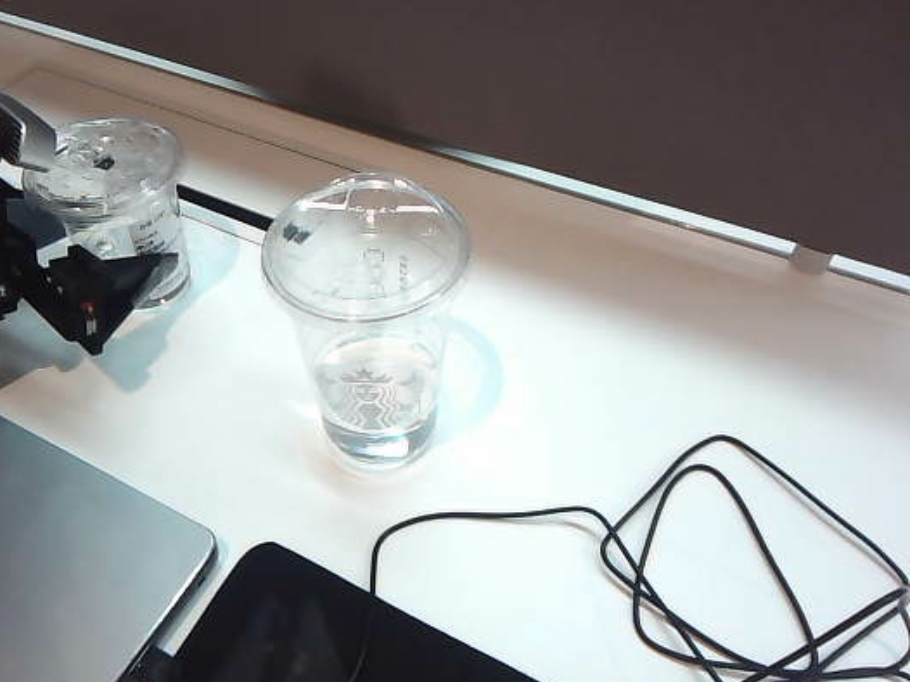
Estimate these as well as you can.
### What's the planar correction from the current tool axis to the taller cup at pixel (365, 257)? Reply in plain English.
The sideways and vertical offset from the gripper's axis to the taller cup at pixel (365, 257) is 0.1 in right and 2.9 in down.

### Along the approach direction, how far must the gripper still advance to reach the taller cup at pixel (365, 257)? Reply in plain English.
The taller cup at pixel (365, 257) lies ahead of the gripper tips, along the gripper axis, by 10.0 in.

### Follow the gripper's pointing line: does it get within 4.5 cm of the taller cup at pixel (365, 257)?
nope

